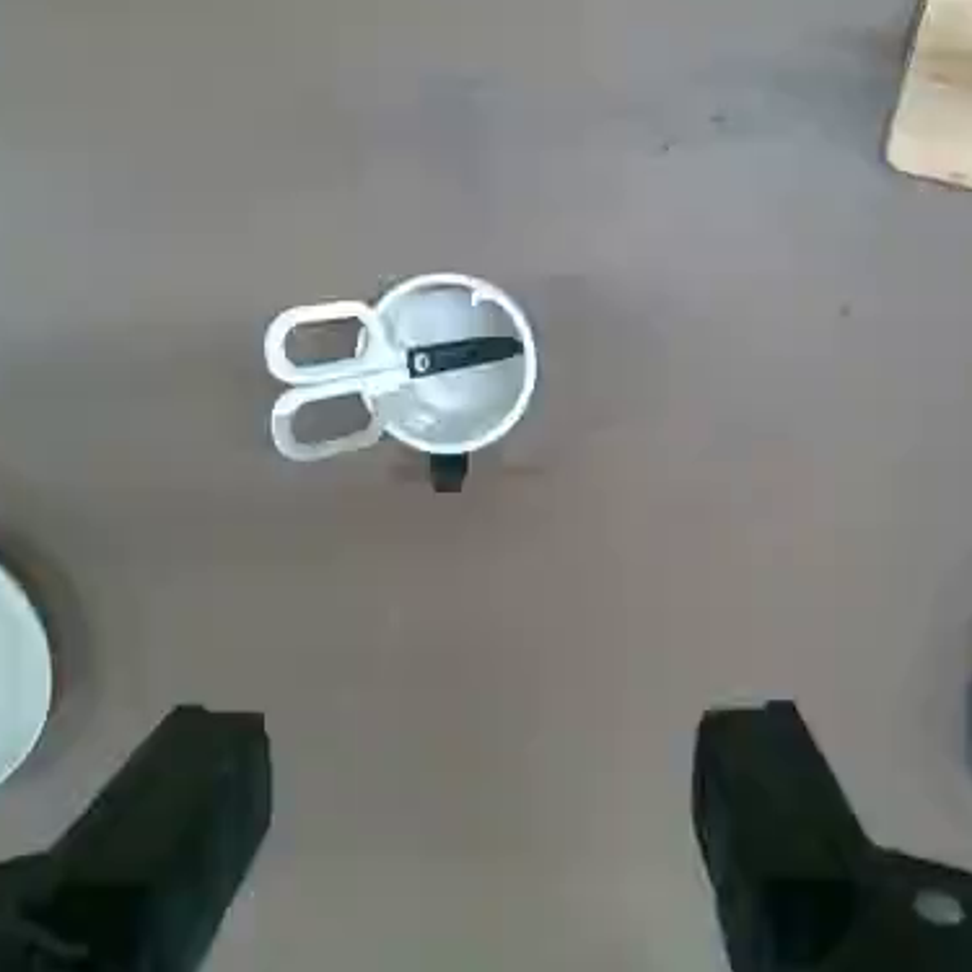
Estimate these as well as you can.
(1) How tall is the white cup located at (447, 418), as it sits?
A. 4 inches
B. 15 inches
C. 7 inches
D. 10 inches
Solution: A
